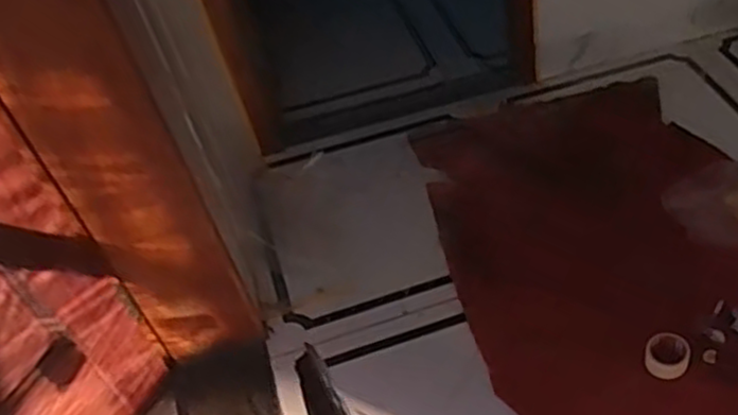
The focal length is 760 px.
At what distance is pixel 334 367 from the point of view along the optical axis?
1817mm

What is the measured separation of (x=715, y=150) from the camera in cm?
210.5

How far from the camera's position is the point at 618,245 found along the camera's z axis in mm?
1914

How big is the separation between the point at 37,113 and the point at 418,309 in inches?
34.98

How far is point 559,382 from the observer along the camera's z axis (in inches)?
64.11

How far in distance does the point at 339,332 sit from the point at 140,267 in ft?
1.531

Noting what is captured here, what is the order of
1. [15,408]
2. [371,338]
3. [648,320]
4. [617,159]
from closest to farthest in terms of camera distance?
[15,408] < [648,320] < [371,338] < [617,159]

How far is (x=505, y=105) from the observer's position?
2.460 meters

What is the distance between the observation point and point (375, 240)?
81.84 inches

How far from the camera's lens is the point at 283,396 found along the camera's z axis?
1.774 meters

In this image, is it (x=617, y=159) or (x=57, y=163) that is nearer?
(x=57, y=163)

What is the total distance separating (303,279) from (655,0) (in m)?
1.434

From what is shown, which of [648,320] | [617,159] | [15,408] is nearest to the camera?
[15,408]

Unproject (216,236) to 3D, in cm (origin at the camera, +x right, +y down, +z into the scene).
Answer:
(-31.9, 7.1, 178.9)

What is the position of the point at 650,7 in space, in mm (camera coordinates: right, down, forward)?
(911, -646, 2434)

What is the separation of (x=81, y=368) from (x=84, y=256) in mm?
222

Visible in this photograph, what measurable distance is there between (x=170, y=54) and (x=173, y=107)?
0.838ft

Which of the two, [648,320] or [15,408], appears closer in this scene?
[15,408]

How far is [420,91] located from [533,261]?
0.880 meters

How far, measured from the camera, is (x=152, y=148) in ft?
5.251

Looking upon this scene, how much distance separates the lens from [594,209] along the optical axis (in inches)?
80.15

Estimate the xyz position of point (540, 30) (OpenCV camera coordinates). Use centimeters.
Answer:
(54.5, -55.3, 242.3)
